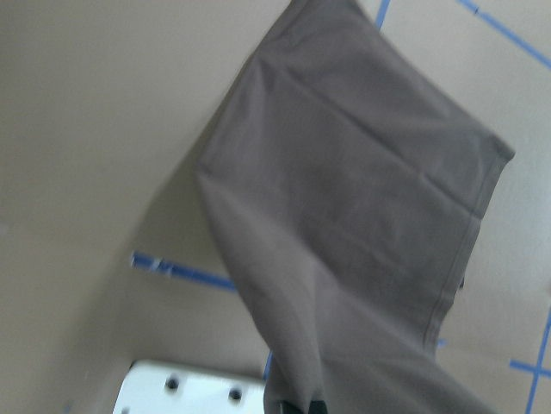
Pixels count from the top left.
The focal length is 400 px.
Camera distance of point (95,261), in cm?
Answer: 33.9 centimeters.
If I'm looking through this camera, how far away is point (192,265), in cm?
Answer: 37.0 centimeters.
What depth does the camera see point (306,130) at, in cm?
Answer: 41.0 centimeters.
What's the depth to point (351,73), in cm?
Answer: 42.9 centimeters.
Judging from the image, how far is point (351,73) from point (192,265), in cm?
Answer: 25.9 centimeters.
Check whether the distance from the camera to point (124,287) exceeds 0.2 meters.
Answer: Yes.
